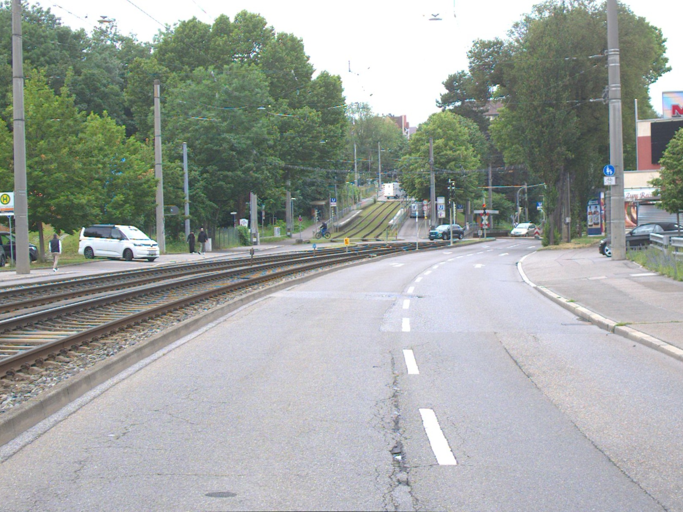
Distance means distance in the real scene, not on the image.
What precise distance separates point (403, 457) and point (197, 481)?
1.74 meters

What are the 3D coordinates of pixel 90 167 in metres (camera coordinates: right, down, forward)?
(-12.57, -4.37, 72.92)

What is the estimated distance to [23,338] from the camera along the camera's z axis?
1999 centimetres

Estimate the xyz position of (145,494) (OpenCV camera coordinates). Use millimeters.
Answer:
(-1131, 1370, 8435)

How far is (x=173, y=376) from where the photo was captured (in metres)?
14.7

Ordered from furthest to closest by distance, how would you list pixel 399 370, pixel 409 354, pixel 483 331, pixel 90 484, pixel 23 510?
pixel 483 331
pixel 409 354
pixel 399 370
pixel 90 484
pixel 23 510

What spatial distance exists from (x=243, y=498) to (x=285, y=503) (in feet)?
0.83

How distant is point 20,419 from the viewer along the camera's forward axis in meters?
10.3

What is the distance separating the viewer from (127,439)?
34.6ft

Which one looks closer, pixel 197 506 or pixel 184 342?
pixel 197 506

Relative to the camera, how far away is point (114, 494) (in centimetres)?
851

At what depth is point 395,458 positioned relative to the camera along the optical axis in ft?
32.4

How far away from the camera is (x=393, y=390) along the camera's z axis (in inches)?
552

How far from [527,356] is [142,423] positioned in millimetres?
7346

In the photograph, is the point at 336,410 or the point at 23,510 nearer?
the point at 23,510

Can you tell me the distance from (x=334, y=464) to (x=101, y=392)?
4022 millimetres

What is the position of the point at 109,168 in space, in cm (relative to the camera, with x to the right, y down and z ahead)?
(-1179, -442, 7398)

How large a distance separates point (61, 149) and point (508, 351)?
58976mm

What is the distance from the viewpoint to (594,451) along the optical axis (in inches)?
406

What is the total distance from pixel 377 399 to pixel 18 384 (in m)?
3.60

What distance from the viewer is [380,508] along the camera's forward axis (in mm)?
8107

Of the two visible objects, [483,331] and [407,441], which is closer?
[407,441]

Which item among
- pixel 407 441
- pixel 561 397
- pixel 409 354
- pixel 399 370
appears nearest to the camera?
pixel 407 441
